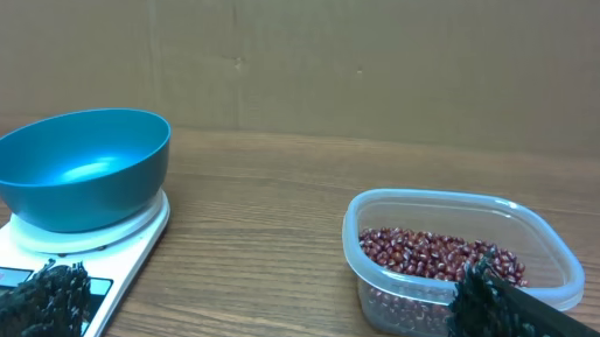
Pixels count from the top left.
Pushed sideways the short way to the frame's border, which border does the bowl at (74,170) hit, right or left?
left
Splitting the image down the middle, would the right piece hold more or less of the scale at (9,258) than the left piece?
less
